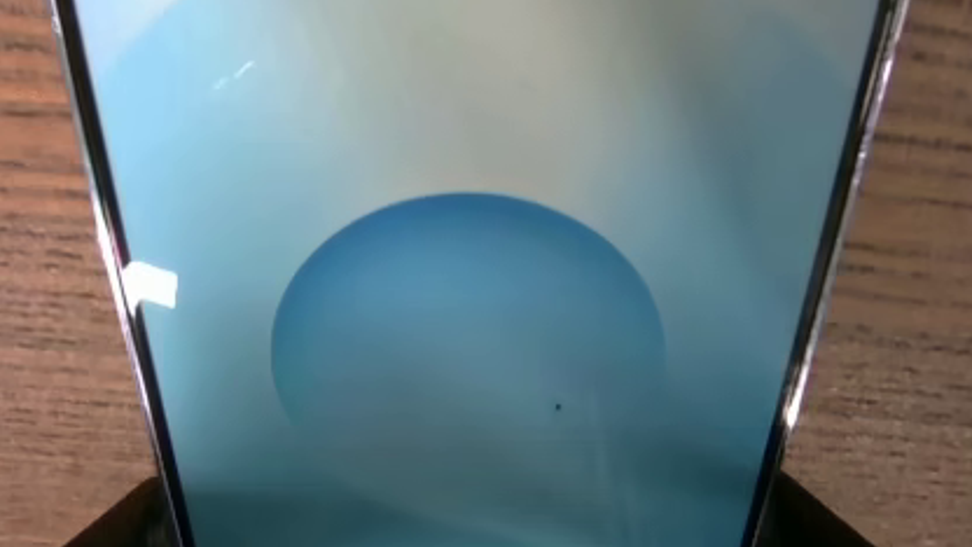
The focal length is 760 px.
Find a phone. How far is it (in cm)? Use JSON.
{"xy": [475, 106], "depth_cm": 6.9}
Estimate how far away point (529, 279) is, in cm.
7.6
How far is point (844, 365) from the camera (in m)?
0.09
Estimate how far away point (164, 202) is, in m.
0.07
